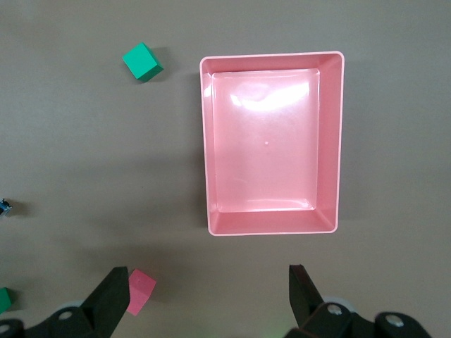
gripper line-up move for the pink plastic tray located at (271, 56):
90 millimeters right and 217 millimeters up
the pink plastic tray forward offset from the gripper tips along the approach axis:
324 millimeters
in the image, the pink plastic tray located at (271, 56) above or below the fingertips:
above
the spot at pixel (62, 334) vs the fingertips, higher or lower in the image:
lower
